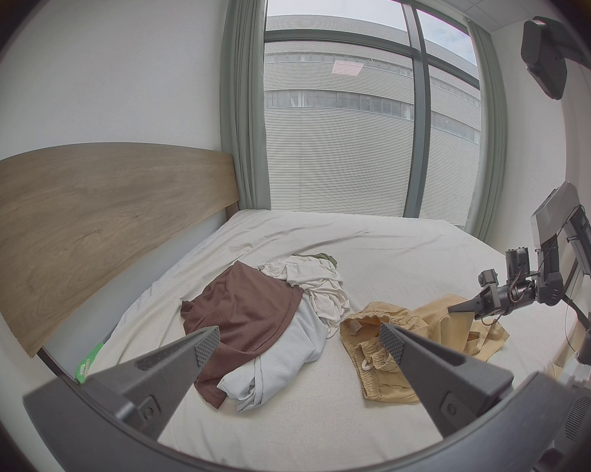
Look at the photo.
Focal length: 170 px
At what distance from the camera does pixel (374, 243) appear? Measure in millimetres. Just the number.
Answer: 847
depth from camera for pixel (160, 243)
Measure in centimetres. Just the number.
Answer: 56
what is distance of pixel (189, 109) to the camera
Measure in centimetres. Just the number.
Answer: 75
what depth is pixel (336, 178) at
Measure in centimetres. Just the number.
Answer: 145
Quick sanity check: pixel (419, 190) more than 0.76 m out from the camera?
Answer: yep
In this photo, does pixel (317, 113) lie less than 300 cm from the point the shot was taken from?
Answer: yep
